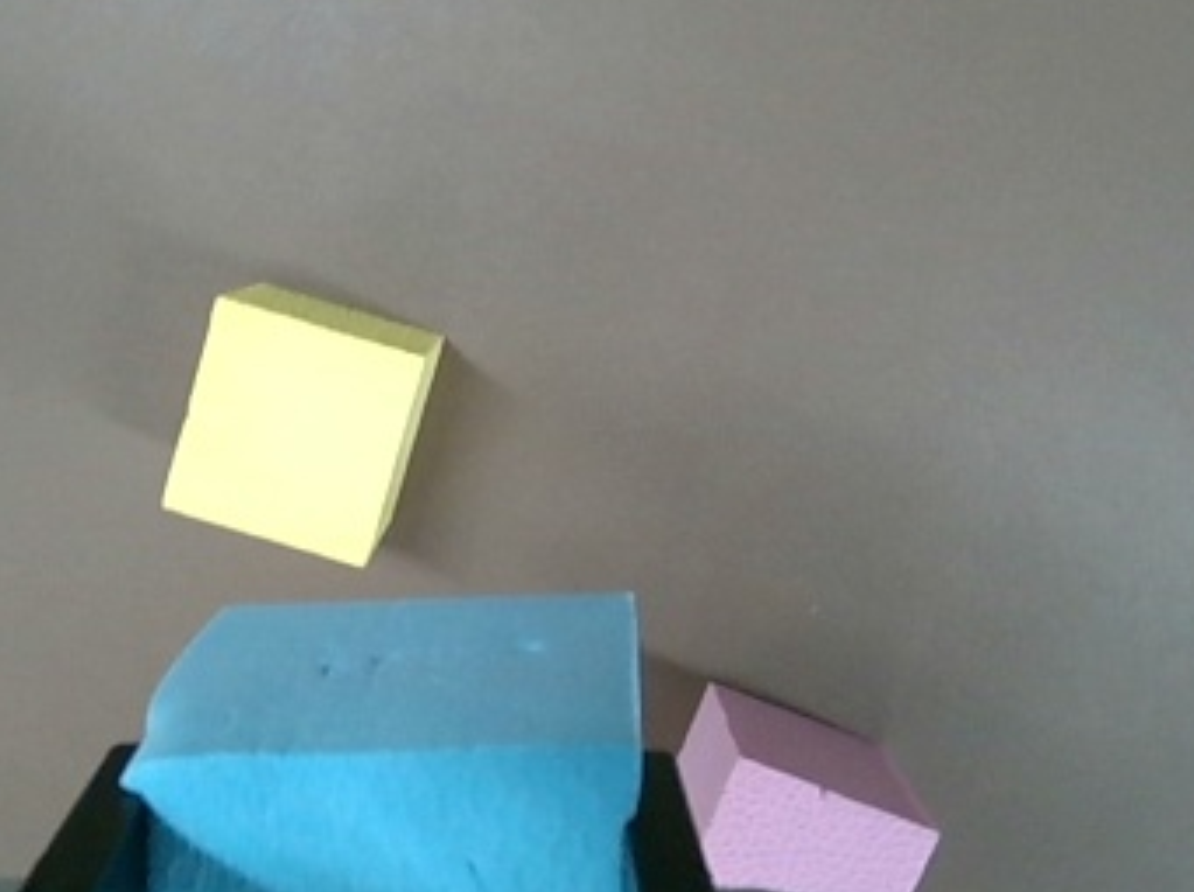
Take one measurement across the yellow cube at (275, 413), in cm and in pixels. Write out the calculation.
Actual size ~ 6.4 cm
Edges: (191, 389), (412, 454)
Size in the image = sqrt((412 - 191)**2 + (454 - 389)**2) = 230 px
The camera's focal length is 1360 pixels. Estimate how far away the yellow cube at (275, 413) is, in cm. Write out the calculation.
Depth = focal length * actual size / size in the image = 1360 * 6.4 / 230 = 37.8 cm
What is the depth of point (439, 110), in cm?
42.4
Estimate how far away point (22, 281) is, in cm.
43.9
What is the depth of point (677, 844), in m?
0.136
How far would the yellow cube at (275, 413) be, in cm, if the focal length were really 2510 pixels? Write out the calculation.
Depth = focal length * actual size / size in the image = 2510 * 6.4 / 230 = 69.8 cm
